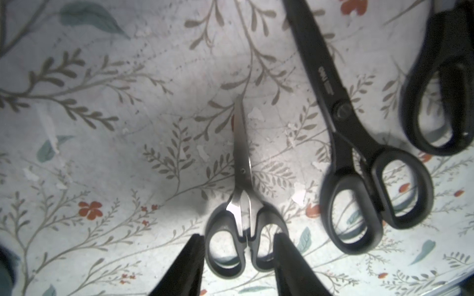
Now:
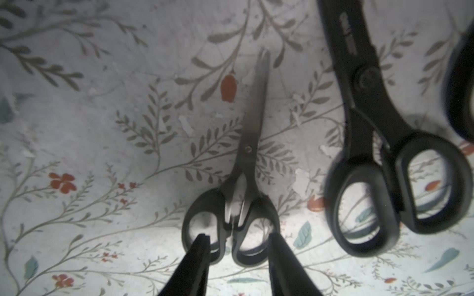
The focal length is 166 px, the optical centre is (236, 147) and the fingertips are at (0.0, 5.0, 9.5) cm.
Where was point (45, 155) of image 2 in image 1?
[77, 186]
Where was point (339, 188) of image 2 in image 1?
[330, 196]
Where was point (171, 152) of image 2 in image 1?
[189, 176]
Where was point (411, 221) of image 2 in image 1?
[390, 218]
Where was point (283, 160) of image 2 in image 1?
[283, 176]
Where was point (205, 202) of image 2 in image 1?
[217, 217]
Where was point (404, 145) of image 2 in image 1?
[377, 158]
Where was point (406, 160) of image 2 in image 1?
[380, 169]
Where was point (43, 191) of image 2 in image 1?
[71, 219]
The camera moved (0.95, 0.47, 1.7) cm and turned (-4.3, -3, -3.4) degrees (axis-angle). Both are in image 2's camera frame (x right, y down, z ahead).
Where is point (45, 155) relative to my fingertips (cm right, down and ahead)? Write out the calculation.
Same point in image 1: (77, 186)
Lens distortion: small
Without the rotation = (77, 186) rotated by (4.3, 3, 3.4) degrees = (93, 163)
Shift in x = 93 - 45 = 48 px
Pixels from centre = 93 - 236 = -143 px
Depth = (focal length · move right - pixels from centre · move ahead) / shift = (166 · 0.95 - (-143) · 1.7) / 48 = (157.7 - (-243.1)) / 48 = 400.8 / 48 = 8.3 cm
Right of the camera = (x - centre x) · depth / focal length = (45 - 236) · 8.3 / 166 = -9.6 cm
Down from the camera = (y - centre y) · depth / focal length = (155 - 147) · 8.3 / 166 = 0.4 cm
Offset = (right, down, depth) - fingertips = (-9.6, 0.4, 8.3) - (0.0, 5.0, 9.5) = (-9.6, -4.6, -1.2) cm
If I closed now, would that point be between the fingertips? no
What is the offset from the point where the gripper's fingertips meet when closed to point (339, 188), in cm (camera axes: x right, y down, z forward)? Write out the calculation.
Same point in image 1: (330, 196)
Lens distortion: small
Without the rotation = (330, 196) rotated by (4.3, 3, 3.4) degrees = (337, 190)
Shift in x = 337 - 339 = -2 px, too small to triangulate
Depth by eye ≈ 8.6 cm
Right of the camera = (x - centre x) · depth / focal length = (339 - 236) · 8.6 / 166 = 5.3 cm
Down from the camera = (y - centre y) · depth / focal length = (188 - 147) · 8.6 / 166 = 2.1 cm
Offset = (right, down, depth) - fingertips = (5.3, 2.1, 8.6) - (0.0, 5.0, 9.5) = (5.3, -2.9, -0.9) cm
If I closed now, would that point be between the fingertips? no
